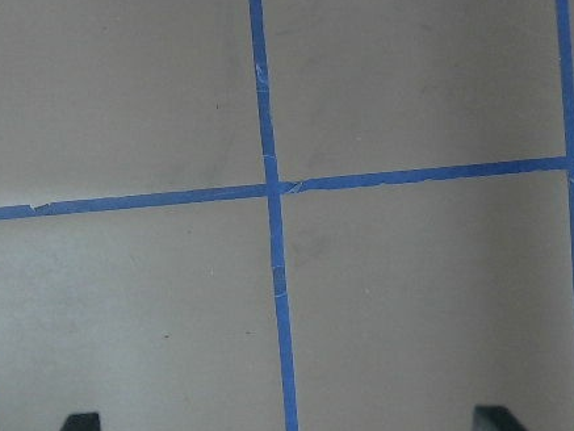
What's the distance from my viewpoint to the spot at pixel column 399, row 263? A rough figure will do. 49cm.
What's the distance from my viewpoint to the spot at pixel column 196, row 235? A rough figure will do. 48cm.
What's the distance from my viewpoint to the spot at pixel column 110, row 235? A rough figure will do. 47cm.
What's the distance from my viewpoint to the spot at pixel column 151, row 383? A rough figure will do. 48cm.
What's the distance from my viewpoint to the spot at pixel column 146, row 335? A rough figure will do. 48cm.
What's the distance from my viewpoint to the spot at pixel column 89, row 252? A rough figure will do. 47cm.
